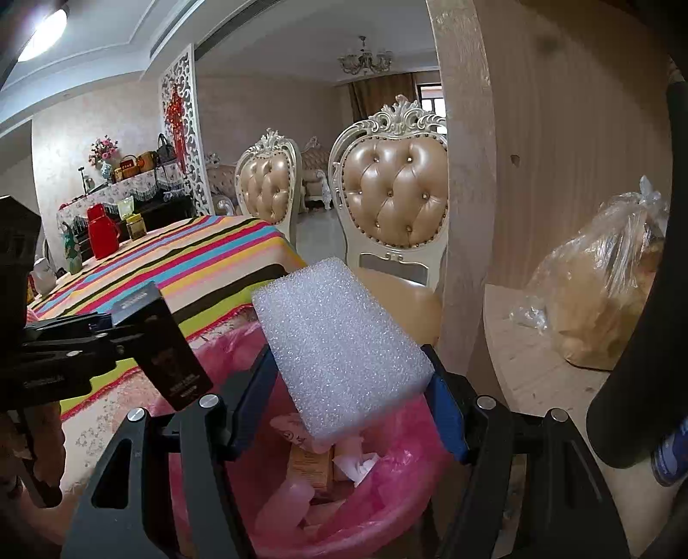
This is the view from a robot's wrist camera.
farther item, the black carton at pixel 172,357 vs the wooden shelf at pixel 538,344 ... wooden shelf
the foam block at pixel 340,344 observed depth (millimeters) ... 104
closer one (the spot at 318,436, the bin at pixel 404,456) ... spot at 318,436
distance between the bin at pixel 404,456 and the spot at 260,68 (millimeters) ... 4629
